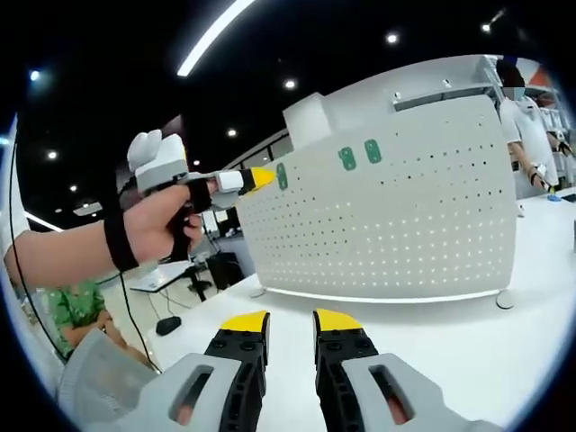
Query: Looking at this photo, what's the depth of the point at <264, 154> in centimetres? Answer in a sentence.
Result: Measured from the camera, the point at <264, 154> is 417 cm away.
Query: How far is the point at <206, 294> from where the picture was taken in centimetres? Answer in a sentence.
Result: Measured from the camera, the point at <206, 294> is 265 cm away.
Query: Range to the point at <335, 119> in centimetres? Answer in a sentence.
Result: The point at <335, 119> is at a depth of 262 cm.
